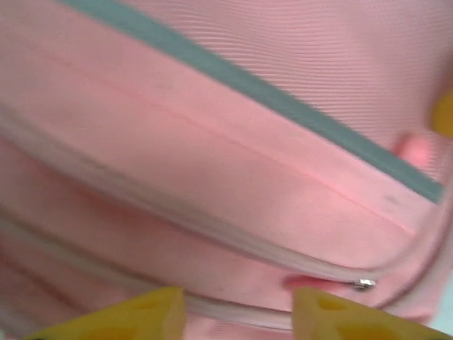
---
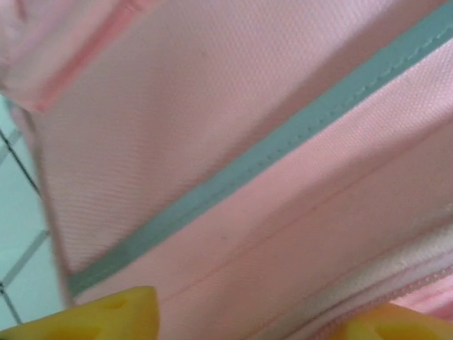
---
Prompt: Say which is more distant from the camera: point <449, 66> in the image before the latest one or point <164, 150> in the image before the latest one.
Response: Point <449, 66> in the image before the latest one.

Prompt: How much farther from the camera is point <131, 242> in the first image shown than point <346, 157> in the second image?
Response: 3.4 cm.

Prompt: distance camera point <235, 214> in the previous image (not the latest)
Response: About 12.9 cm.

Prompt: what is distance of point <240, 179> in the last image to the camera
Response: About 10.0 cm.

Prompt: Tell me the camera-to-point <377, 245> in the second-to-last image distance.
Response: About 15.0 cm.

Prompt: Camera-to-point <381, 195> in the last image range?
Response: About 8.3 cm.

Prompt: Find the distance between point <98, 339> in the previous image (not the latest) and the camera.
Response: About 7.2 cm.

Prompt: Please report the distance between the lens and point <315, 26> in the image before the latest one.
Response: About 15.7 cm.

